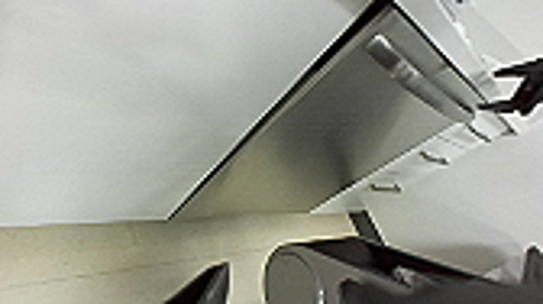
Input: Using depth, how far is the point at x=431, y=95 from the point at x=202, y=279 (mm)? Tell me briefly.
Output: Just about 574 millimetres.
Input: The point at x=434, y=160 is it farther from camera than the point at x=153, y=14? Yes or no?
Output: yes
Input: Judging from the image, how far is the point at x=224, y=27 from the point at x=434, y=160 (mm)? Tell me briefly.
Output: Somewhere around 1047 millimetres.
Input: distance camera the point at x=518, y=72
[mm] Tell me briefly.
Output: The camera is 573 millimetres from the point at x=518, y=72.
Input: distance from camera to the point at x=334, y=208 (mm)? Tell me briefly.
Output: About 1318 millimetres from the camera.
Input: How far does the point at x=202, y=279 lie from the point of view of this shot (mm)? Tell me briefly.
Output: The point at x=202, y=279 sits about 103 millimetres away.
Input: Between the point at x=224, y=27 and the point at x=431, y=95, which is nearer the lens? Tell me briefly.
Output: The point at x=224, y=27 is closer to the camera.
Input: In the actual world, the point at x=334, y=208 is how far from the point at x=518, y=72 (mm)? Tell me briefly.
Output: Just about 874 millimetres.
